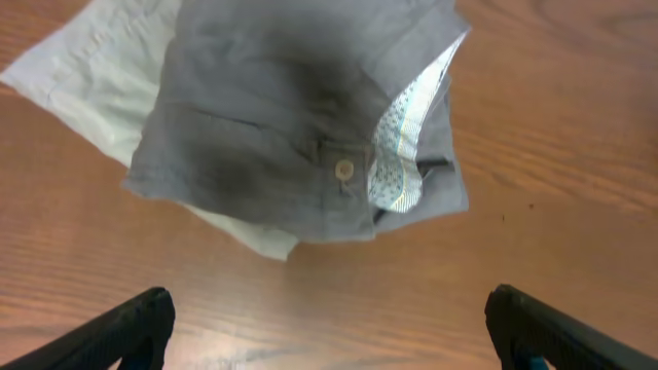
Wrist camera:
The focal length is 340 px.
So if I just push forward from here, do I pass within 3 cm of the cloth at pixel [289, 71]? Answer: no
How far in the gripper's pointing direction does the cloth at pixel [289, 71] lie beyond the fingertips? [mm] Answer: To be level with the cloth at pixel [289, 71], the gripper must still advance 200 mm.
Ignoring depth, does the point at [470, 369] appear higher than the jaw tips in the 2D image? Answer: No.
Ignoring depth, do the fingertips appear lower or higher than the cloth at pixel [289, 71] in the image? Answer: The fingertips are lower in the image.
